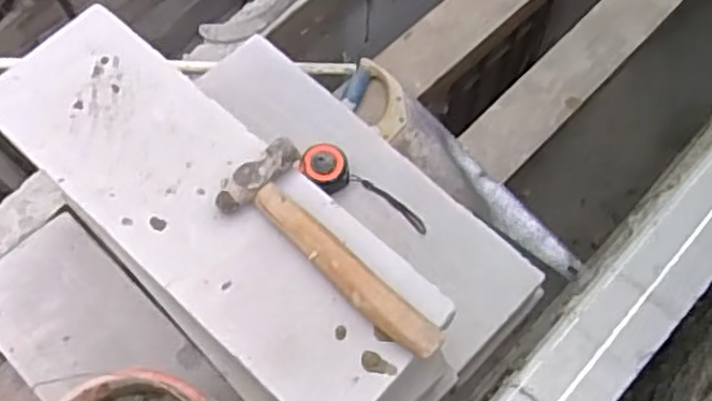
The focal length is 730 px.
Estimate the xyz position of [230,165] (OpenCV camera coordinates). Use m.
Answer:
(-0.145, -0.040, 0.840)

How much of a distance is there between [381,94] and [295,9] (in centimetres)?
38.8

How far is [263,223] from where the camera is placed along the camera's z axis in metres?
0.81

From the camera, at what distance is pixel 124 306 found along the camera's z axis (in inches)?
42.38

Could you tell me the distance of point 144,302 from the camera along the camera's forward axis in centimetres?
107.5

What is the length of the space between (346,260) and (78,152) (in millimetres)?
349

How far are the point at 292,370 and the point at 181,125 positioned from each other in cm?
31.9

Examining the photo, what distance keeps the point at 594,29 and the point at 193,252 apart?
38.06 inches

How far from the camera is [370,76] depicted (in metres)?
1.34

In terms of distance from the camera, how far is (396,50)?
4.574 feet

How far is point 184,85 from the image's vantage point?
0.89 meters

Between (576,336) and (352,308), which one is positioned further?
(352,308)

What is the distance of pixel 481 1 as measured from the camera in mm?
1454

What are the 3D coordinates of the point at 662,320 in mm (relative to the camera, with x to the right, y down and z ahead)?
(273, 107, 650)

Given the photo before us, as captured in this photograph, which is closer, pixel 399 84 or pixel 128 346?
pixel 128 346

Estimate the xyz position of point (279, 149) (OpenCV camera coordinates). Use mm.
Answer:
(-85, -57, 812)

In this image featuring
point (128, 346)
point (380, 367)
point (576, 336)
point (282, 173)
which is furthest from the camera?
point (128, 346)

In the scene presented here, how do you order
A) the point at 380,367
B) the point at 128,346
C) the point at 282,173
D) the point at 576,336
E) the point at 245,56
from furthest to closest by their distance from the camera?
the point at 245,56 → the point at 128,346 → the point at 282,173 → the point at 380,367 → the point at 576,336

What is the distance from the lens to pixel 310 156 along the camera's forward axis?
1.06m

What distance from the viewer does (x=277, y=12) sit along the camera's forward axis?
1588mm

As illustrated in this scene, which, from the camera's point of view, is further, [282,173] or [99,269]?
[99,269]

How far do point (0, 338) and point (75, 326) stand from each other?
0.351 ft

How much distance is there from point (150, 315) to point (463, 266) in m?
0.46
